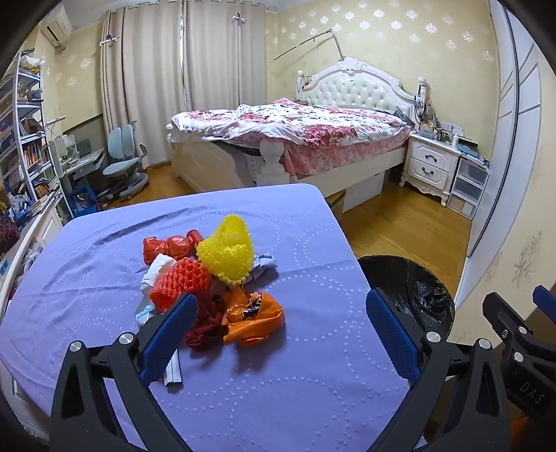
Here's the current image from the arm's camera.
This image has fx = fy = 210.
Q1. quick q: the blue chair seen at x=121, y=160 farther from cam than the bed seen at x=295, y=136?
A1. yes

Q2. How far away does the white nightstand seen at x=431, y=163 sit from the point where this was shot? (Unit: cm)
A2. 150.6 cm.

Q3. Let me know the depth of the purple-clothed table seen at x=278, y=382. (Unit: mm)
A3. Its depth is about 162 mm.

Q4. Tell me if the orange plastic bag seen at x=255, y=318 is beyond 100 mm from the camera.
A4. yes

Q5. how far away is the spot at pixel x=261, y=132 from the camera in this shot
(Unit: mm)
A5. It's roughly 687 mm from the lens.

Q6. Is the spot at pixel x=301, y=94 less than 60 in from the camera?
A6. no

